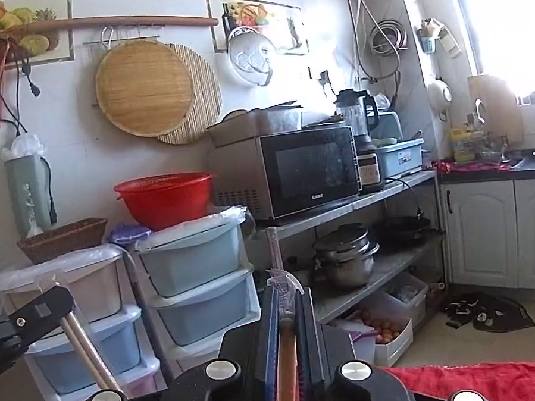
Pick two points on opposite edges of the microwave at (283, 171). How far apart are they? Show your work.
Actual size ≈ 25.8 cm
Edges: (277, 134), (291, 215)
Size in pixels = √((291 − 277)² + (215 − 134)²) = 82 px
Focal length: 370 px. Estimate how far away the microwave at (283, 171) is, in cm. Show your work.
Distance = focal length × actual size ÷ size in pixels = 370 × 25.8 ÷ 82 = 116.4 cm
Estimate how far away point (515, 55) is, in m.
1.857
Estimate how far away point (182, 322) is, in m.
0.950
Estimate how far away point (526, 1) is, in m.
1.679
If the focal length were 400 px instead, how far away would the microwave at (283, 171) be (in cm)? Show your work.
Distance = focal length × actual size ÷ size in pixels = 400 × 25.8 ÷ 82 = 125.9 cm
